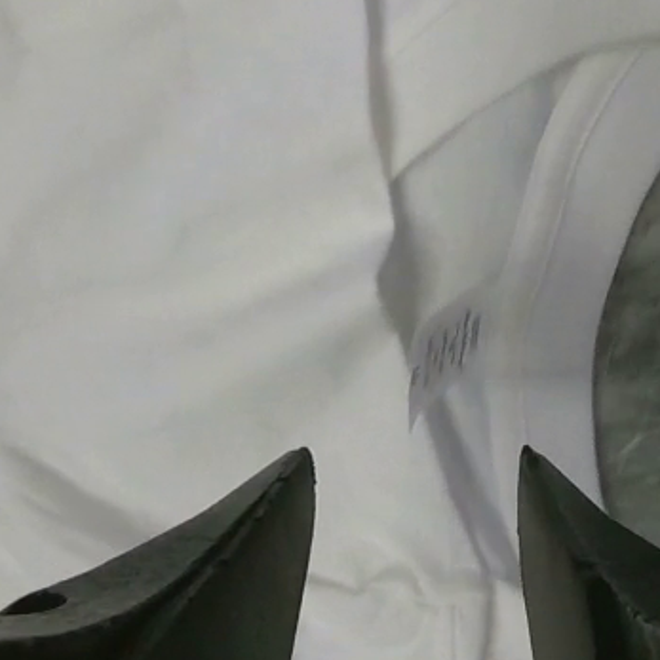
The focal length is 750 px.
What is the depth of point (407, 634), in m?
0.232
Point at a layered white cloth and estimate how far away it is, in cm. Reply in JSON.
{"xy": [160, 183], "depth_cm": 19.0}
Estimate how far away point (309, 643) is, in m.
0.237
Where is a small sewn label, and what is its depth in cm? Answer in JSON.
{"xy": [451, 343], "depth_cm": 19.7}
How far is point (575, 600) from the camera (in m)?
0.083
